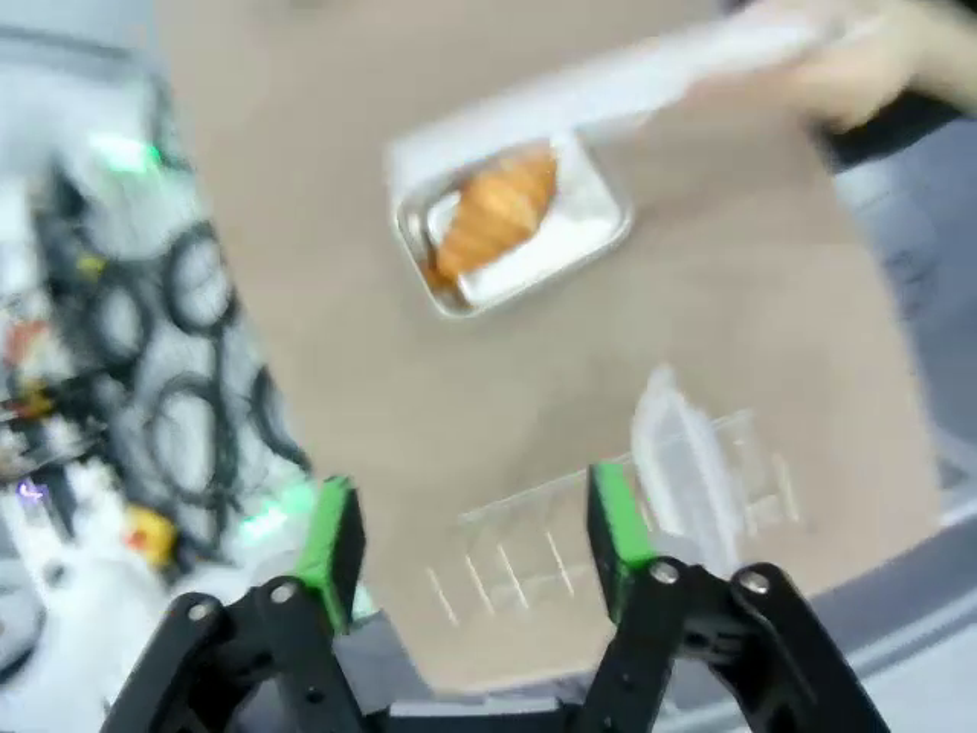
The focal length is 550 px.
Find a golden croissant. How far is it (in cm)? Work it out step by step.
Location: (504, 202)
Endpoints: (439, 245), (556, 172)
Apparent span = √((556 - 439)² + (245 - 172)²) = 138 px
Actual span ≈ 12.5 cm
Distance from the camera = focal length · actual span / apparent span = 550 · 12.5 / 138 = 49.8 cm
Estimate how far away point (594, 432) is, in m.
0.49
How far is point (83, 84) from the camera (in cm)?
135.3
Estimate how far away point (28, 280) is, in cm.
130.5
